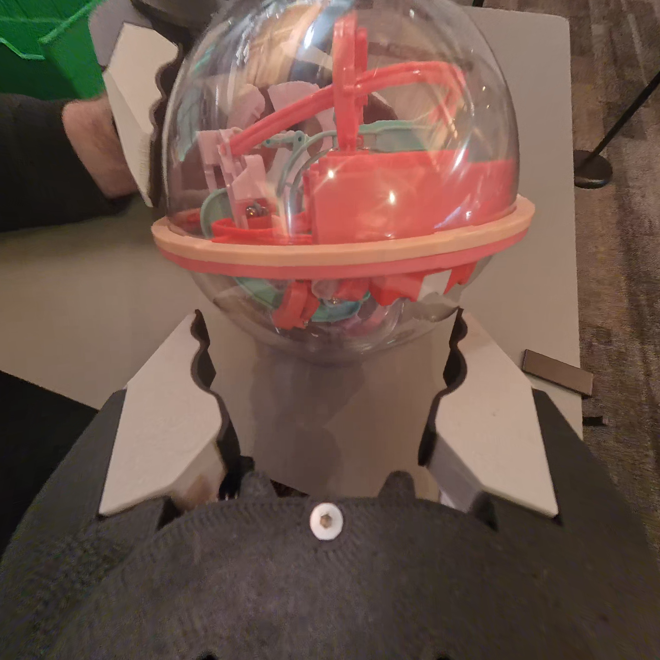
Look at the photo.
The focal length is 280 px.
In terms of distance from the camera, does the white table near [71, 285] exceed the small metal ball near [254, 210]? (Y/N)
Y
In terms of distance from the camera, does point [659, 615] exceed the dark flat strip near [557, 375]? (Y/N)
N
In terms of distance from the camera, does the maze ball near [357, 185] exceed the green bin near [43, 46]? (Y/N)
N
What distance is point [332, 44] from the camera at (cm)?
7.6 cm
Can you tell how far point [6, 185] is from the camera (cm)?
22.2 cm
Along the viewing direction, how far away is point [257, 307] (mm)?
96 mm
